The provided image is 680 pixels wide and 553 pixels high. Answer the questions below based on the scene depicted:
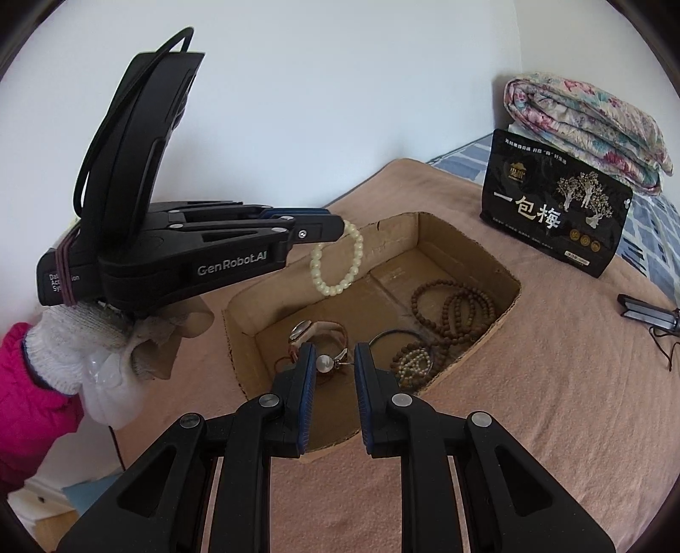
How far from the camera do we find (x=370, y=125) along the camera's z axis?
1.426ft

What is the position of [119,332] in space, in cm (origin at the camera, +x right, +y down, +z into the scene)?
(-9.3, 2.2, 8.4)

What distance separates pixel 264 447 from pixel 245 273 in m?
0.067

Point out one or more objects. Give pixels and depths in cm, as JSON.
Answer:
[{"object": "cardboard box", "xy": [425, 238], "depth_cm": 31.6}]

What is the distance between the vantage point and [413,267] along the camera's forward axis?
311mm

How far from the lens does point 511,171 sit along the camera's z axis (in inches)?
11.07

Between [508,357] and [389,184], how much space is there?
0.376m

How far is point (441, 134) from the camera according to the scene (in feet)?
1.902

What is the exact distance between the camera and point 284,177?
0.388 meters

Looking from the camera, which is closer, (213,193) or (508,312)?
(508,312)

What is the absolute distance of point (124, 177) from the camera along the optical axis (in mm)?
64

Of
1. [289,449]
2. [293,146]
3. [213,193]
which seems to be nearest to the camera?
[289,449]

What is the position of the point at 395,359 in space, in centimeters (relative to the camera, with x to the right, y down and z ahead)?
(5.7, 7.2, 23.2)

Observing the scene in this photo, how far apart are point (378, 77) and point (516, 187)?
0.322 meters

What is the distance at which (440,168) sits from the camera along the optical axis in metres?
0.540

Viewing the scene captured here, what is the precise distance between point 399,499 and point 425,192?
45.9cm

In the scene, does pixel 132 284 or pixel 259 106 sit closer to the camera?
pixel 132 284

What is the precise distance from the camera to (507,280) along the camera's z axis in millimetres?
214
